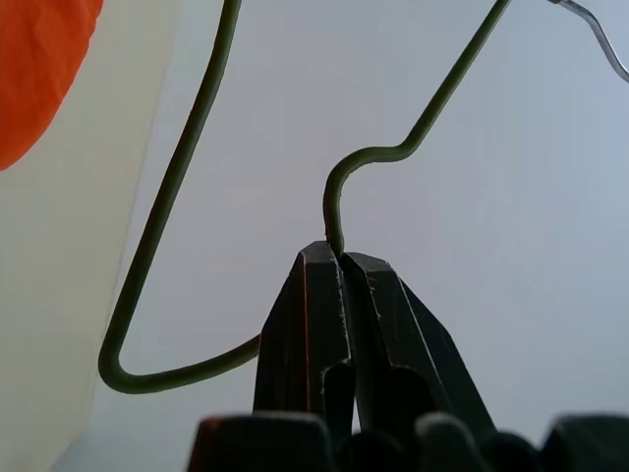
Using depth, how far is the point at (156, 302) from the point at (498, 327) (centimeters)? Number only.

53.5

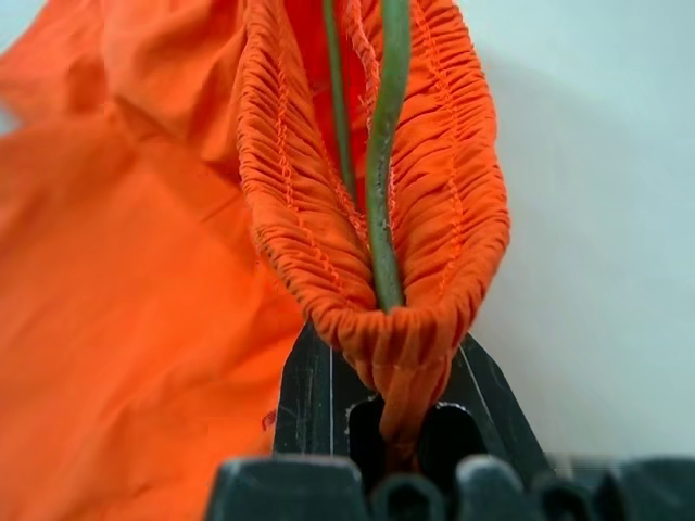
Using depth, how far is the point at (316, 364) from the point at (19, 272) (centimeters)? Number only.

21.0

